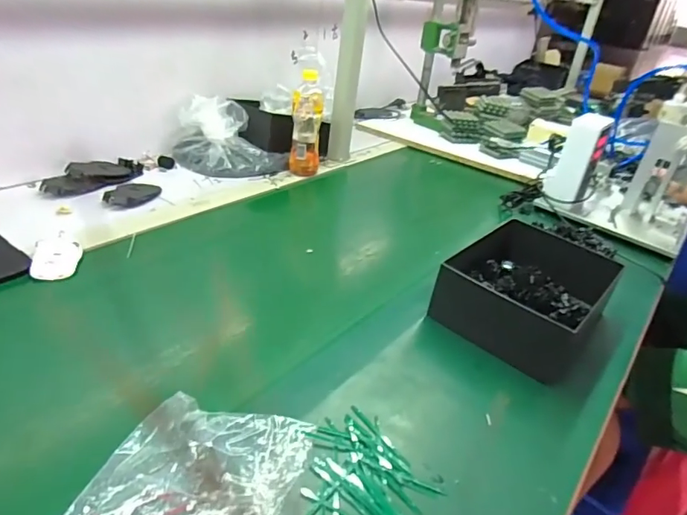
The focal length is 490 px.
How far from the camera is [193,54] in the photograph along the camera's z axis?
50.34 inches

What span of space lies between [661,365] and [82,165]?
1204 mm

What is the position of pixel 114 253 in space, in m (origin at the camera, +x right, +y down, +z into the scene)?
(-0.357, -0.006, 0.763)

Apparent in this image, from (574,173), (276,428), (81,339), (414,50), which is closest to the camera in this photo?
(276,428)

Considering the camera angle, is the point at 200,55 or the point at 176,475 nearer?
the point at 176,475

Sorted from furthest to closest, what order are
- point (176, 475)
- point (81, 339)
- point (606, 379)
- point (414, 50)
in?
point (414, 50)
point (81, 339)
point (606, 379)
point (176, 475)

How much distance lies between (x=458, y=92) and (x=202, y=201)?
0.937 metres

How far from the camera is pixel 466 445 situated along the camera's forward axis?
1.674 feet

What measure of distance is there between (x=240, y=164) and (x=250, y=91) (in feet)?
1.270

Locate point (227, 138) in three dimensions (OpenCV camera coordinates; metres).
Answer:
(-0.258, -0.266, 1.089)

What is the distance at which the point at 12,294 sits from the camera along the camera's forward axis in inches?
26.21

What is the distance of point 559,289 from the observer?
733 millimetres

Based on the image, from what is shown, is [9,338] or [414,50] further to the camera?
[414,50]

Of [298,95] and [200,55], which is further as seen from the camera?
[200,55]

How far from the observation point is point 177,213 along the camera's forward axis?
86.7 centimetres

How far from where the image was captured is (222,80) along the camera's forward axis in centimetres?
133.0

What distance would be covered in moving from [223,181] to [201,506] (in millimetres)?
741

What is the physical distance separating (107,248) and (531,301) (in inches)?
24.96

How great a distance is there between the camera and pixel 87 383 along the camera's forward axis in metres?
0.782

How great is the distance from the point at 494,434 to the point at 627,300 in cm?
40.5

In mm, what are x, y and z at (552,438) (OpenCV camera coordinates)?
(223, 193, 524)

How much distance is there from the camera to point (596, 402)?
576 millimetres

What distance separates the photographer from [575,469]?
49.3 cm
